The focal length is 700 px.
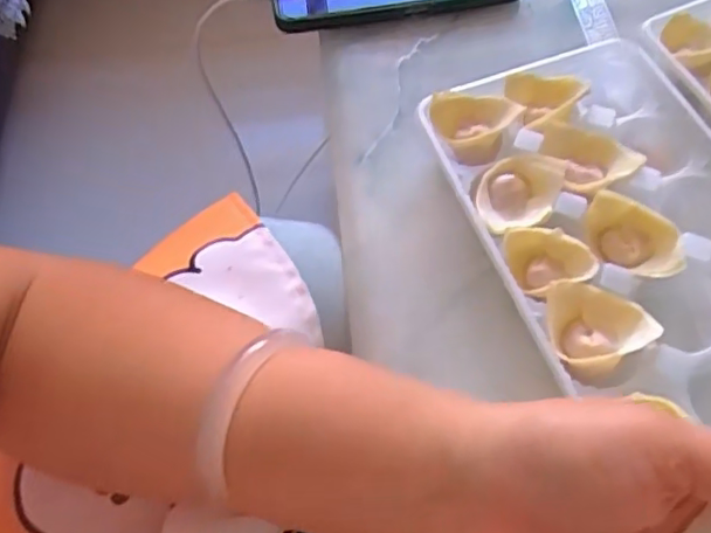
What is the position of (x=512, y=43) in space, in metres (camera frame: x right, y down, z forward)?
(0.106, -0.149, 0.453)

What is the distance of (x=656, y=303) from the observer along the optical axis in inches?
13.15

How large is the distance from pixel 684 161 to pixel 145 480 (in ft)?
0.993

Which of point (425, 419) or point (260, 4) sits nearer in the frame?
point (425, 419)

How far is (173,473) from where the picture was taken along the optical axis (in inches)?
11.17

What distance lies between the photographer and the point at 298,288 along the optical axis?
34.0 cm

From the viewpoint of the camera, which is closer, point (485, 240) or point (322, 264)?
point (485, 240)

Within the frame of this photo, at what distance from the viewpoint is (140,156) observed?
1.296 metres

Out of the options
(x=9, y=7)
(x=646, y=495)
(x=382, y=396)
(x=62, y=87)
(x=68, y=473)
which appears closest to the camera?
(x=646, y=495)

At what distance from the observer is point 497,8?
444 millimetres

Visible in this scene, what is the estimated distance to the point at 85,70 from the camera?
132.9 cm

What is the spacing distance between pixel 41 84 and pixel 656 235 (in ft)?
4.216

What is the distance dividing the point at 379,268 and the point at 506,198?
0.075m

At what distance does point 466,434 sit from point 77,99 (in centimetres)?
130.2

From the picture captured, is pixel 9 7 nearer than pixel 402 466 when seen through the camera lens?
No

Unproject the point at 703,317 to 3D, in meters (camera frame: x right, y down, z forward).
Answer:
(0.170, 0.024, 0.339)

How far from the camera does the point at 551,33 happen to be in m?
0.449

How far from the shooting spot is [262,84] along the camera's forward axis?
0.559m

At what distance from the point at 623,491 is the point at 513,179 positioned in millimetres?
180

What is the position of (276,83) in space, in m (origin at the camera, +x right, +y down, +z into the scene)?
(-0.064, -0.149, 0.554)

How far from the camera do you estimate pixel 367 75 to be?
1.404ft

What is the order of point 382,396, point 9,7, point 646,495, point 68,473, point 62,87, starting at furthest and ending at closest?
point 62,87, point 9,7, point 68,473, point 382,396, point 646,495

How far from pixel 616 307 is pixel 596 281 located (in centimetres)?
1.5
